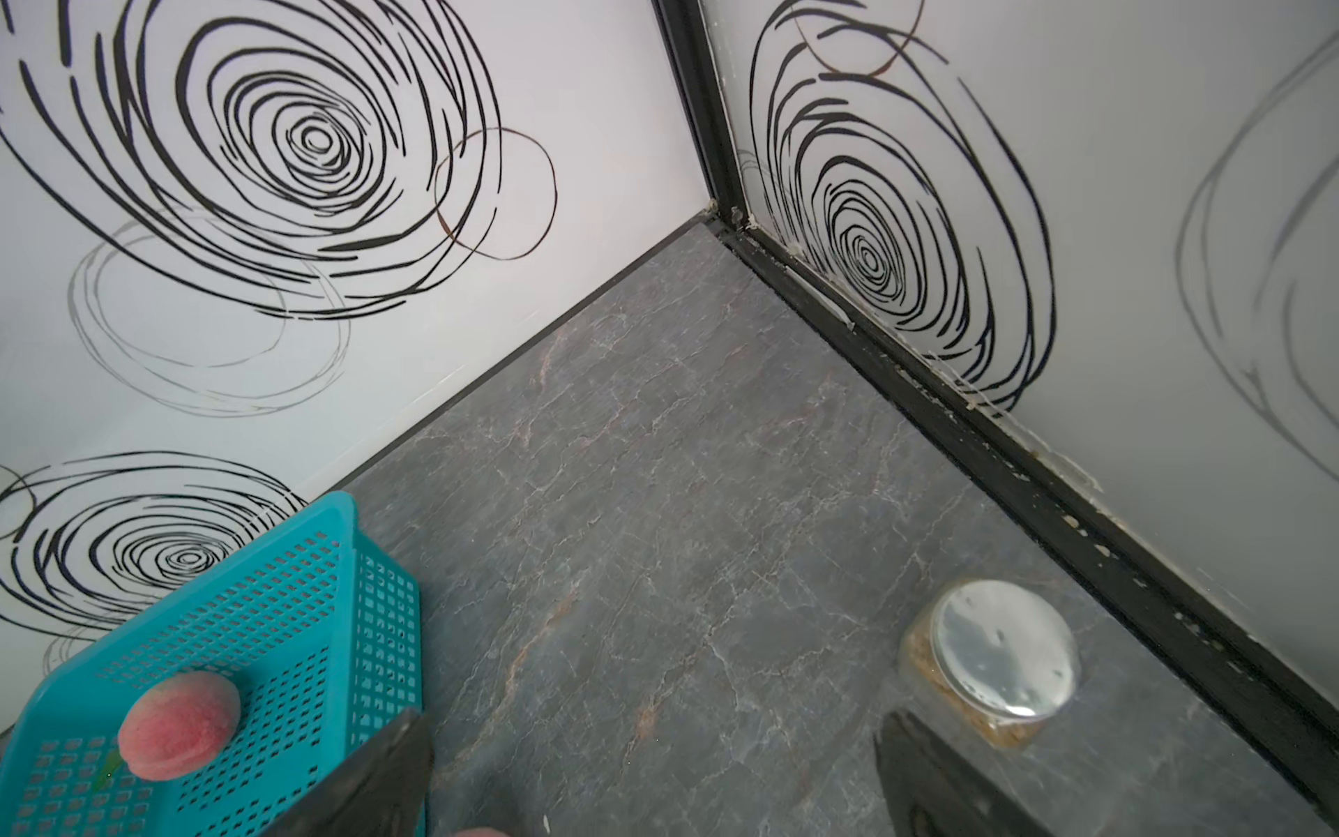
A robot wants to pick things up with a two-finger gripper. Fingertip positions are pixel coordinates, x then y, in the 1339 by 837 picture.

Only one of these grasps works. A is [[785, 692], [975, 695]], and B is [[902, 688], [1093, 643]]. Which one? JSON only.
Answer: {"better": "B", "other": "finger_hits_object"}

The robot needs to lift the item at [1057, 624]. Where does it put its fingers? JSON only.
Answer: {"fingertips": [[921, 578], [1068, 750]]}

